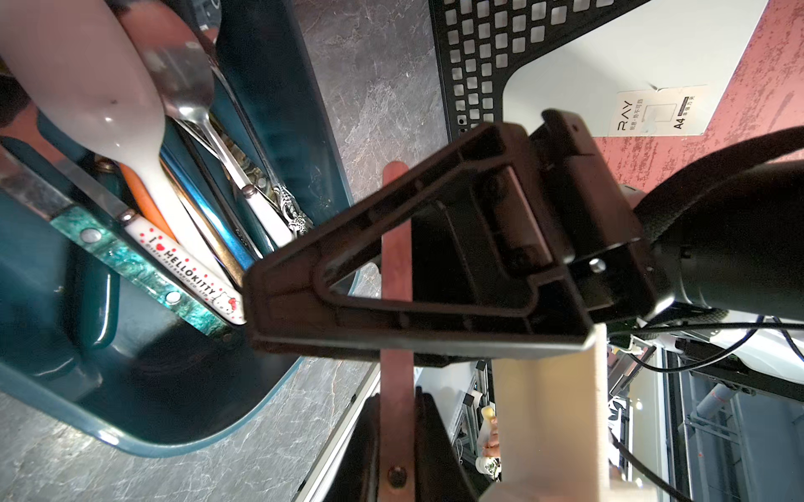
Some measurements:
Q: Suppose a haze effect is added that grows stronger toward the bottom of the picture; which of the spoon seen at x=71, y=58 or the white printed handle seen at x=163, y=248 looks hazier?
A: the white printed handle
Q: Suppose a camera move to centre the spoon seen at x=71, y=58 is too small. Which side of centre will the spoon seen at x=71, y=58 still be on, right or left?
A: left
